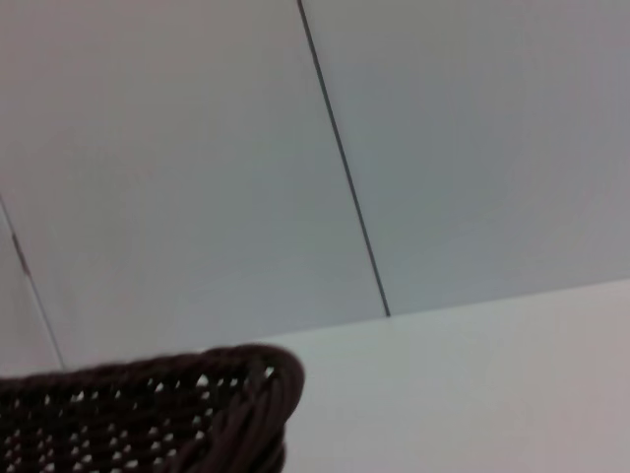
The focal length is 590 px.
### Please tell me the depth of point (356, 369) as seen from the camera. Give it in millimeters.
approximately 528 millimeters

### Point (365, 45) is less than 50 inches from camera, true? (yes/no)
yes

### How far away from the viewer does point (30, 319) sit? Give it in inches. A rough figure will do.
approximately 29 inches

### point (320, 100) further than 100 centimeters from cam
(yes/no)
no

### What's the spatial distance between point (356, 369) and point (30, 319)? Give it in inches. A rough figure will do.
approximately 17 inches

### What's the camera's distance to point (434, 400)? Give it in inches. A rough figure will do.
approximately 17 inches

